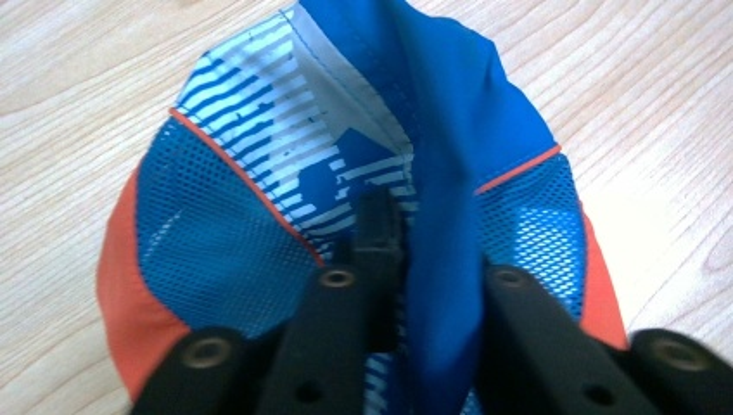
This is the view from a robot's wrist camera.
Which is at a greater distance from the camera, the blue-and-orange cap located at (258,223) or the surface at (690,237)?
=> The surface at (690,237) is further away.
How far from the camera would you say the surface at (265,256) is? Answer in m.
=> It's roughly 0.107m from the lens.
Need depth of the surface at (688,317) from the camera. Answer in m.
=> It's roughly 0.141m from the lens.
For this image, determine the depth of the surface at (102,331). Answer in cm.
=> Depth: 13.9cm.
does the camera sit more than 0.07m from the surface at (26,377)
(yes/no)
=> yes
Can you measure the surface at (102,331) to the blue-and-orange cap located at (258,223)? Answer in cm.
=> Around 8.6cm.
